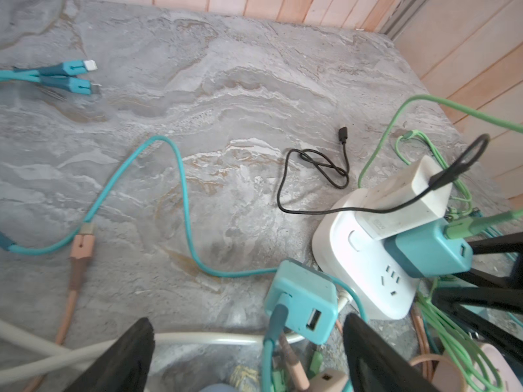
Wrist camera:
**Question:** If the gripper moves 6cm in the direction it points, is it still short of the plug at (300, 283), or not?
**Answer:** No

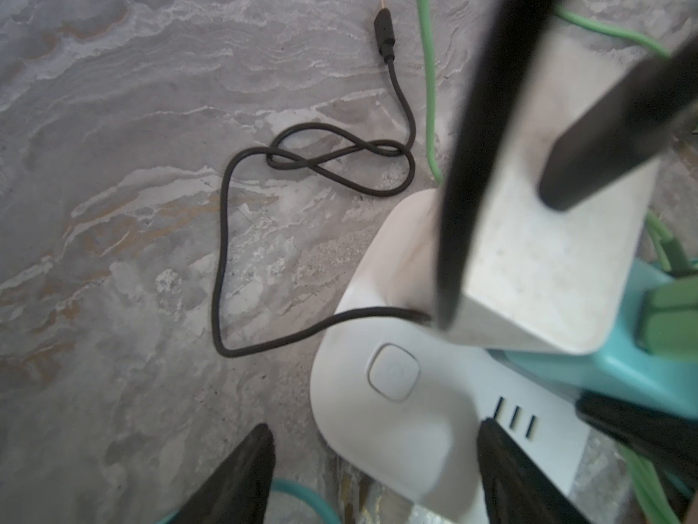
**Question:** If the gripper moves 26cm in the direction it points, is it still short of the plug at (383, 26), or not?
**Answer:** No

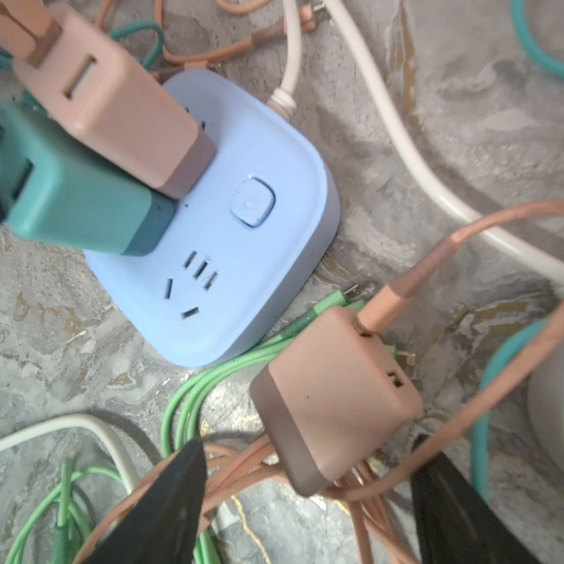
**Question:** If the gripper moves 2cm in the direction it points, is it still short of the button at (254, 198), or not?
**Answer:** Yes

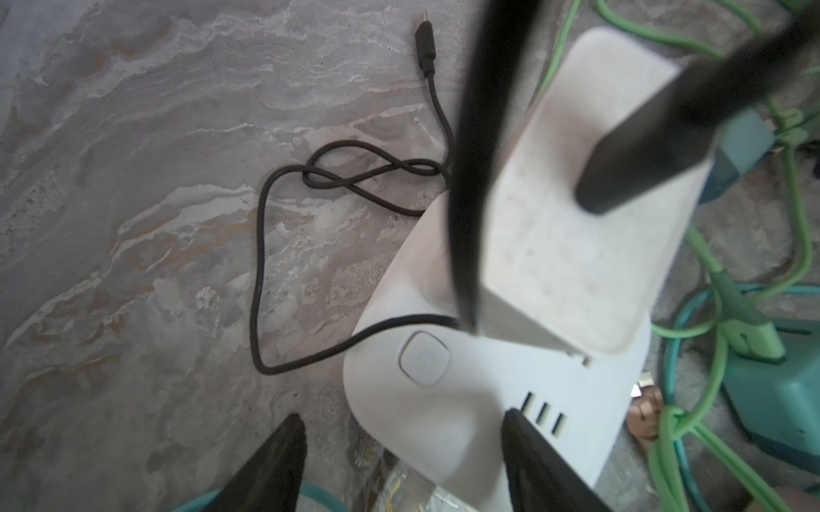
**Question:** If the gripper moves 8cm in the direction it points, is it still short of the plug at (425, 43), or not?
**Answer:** Yes

